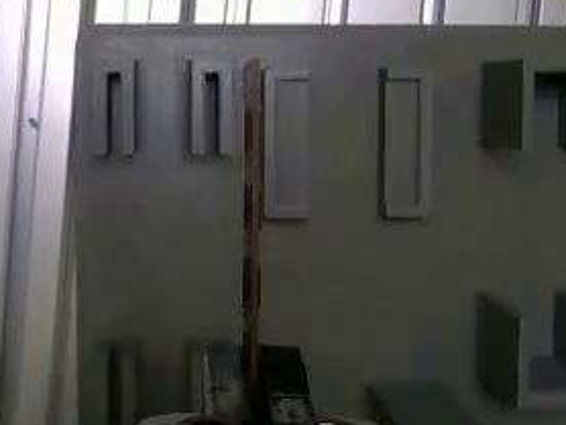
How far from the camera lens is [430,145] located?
319mm

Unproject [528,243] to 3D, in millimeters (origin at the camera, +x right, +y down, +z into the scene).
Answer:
(97, 11, 340)

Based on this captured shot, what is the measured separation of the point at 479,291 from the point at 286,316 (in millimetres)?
78

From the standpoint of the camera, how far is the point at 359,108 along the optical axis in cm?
31.9

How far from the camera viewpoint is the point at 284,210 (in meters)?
0.313

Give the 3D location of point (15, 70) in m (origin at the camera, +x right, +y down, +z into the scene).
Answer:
(-0.106, -0.056, 0.306)

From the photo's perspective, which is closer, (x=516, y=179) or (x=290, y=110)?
(x=290, y=110)

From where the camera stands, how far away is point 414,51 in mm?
320

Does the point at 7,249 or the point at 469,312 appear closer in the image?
the point at 7,249

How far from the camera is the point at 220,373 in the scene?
15.2 centimetres

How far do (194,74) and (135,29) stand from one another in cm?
3.1

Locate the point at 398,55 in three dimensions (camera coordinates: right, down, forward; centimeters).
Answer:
(4.5, -6.2, 31.9)

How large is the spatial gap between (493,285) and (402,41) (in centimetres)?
10.5

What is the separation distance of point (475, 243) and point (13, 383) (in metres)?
0.194

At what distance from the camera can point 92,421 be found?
30.9 cm

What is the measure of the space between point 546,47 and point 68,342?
0.739 feet

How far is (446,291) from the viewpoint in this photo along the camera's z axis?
33.7cm

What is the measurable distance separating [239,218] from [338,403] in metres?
0.085

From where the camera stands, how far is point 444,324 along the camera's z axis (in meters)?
0.339

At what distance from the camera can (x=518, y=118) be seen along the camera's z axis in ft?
0.975

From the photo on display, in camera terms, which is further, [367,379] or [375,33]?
[367,379]
